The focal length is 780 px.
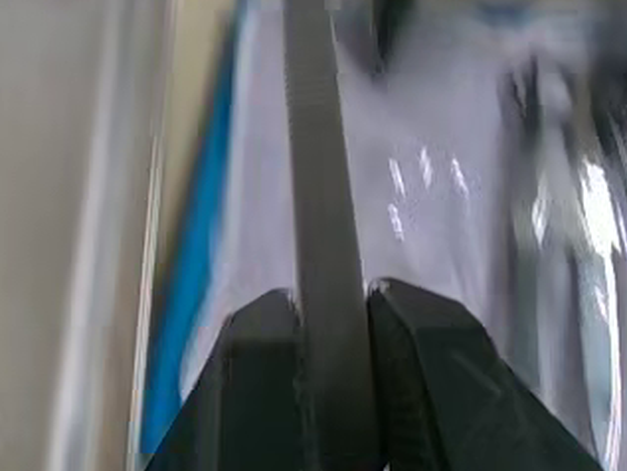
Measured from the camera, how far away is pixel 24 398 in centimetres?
20.4

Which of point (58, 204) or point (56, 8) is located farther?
point (56, 8)

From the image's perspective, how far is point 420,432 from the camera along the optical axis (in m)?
0.070

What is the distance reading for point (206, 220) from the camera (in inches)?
8.65

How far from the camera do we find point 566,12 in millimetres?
253

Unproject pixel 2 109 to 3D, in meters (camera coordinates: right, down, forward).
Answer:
(-0.108, -0.043, 0.259)

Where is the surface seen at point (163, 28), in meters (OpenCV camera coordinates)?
(-0.052, -0.071, 0.261)

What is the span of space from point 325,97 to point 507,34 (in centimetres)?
15.2

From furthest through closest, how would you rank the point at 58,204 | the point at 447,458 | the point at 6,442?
the point at 58,204 → the point at 6,442 → the point at 447,458

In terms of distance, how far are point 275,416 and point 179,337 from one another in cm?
13.7

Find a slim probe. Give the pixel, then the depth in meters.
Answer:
(311,173), 0.110 meters

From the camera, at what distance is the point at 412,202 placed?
221 mm

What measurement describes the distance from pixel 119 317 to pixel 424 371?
0.493 ft

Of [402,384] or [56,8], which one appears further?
[56,8]

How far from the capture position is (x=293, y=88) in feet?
0.395

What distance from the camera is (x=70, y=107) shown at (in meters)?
0.256

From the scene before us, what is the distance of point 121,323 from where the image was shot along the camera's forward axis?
0.208 metres

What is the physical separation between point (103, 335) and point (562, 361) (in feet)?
0.393
